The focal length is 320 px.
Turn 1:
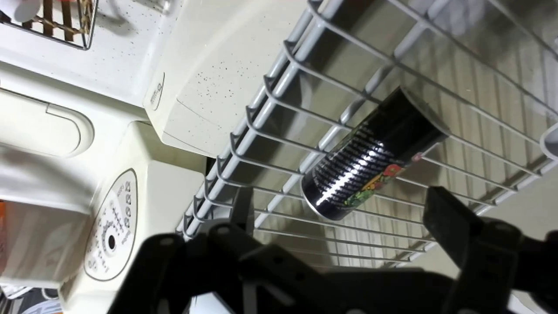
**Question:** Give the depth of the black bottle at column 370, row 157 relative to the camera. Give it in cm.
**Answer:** 18.5 cm.

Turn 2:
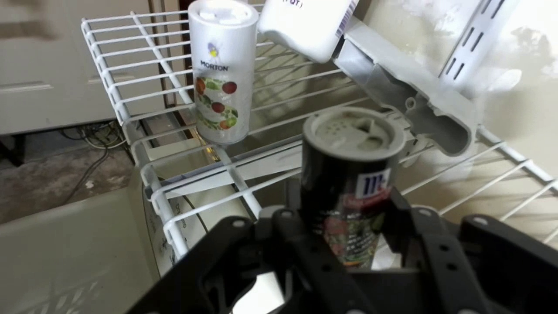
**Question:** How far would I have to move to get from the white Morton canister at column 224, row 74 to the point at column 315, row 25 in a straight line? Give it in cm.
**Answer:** 13.8 cm.

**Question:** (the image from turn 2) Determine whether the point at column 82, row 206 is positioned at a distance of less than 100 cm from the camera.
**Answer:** Yes.

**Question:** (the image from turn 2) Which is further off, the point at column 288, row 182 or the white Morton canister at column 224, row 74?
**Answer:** The white Morton canister at column 224, row 74.

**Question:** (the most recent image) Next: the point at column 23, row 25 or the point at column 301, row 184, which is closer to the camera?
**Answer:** The point at column 301, row 184.

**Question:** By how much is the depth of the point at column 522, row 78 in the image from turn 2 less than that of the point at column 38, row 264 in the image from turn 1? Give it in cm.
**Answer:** 47.8 cm.

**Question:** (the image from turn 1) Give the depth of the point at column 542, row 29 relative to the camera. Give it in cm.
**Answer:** 19.4 cm.

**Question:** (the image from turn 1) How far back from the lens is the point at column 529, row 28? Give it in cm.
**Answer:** 18.8 cm.

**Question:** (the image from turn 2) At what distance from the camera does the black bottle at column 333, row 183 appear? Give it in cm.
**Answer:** 12.2 cm.

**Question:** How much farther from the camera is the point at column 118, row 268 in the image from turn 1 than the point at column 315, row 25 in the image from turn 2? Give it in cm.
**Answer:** 30.7 cm.

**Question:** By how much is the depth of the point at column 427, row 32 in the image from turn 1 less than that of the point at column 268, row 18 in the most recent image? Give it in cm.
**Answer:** 12.4 cm.

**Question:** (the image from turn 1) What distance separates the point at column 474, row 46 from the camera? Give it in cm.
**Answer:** 19.1 cm.

